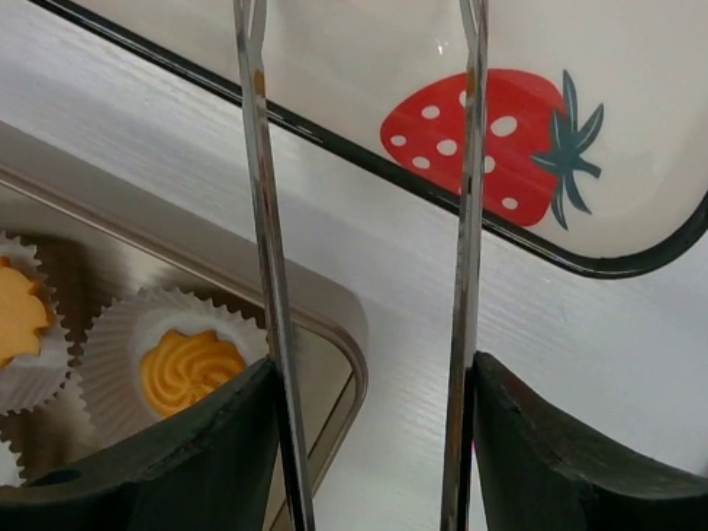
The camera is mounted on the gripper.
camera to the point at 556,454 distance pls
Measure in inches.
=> 3.1 inches.
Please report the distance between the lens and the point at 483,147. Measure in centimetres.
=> 21.7 centimetres.
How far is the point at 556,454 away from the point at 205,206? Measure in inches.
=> 7.0 inches.
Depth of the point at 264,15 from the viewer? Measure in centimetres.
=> 21.0 centimetres.
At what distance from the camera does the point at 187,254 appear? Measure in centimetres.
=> 17.7 centimetres.
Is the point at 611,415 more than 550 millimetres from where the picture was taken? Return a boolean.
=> False
